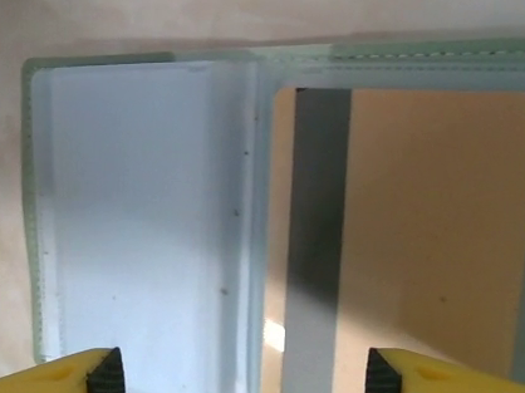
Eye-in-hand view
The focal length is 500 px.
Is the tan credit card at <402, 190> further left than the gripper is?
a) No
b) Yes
a
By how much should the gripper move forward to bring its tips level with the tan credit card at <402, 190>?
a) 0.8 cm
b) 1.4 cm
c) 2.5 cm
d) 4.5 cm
c
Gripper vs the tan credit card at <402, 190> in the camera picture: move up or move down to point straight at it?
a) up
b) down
a
